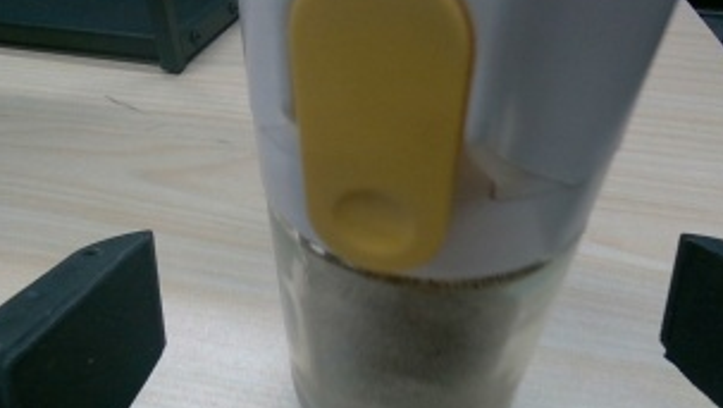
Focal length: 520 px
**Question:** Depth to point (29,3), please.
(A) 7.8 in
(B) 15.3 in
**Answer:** (B)

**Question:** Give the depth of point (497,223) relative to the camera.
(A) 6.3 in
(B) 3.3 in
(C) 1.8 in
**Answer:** (B)

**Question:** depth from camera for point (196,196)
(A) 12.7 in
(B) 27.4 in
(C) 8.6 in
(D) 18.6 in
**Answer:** (C)

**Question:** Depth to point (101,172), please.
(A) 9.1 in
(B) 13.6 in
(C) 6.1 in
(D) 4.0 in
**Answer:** (A)

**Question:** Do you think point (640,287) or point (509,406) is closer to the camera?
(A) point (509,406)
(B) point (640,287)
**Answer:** (A)

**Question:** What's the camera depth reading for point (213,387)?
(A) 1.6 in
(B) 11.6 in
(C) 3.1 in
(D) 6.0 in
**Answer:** (D)

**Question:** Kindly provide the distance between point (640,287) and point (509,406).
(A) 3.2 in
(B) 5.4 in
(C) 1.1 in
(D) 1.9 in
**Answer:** (A)

